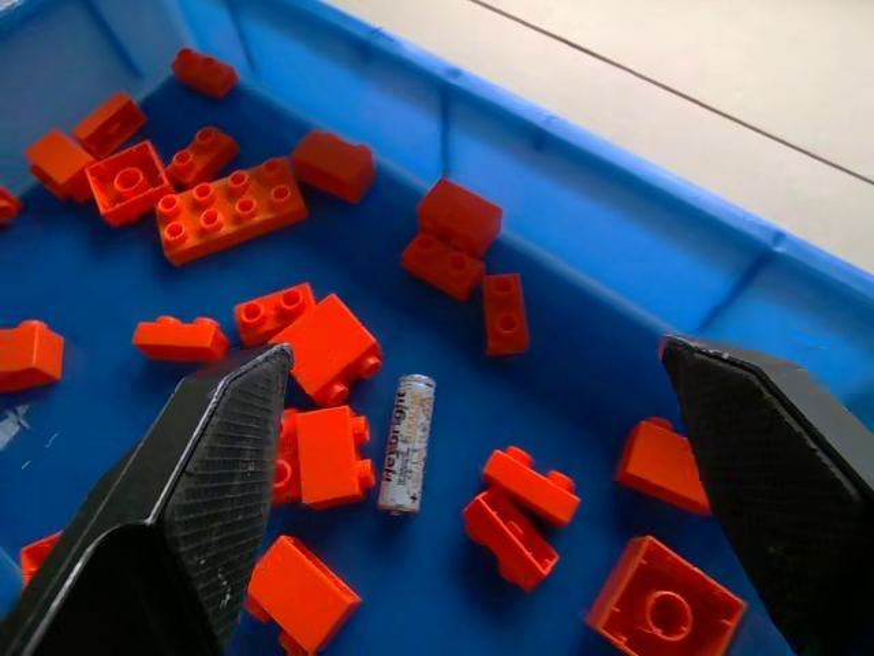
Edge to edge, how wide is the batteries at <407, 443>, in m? 0.013
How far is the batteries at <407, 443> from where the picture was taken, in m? 0.174
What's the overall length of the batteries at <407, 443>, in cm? 4.5
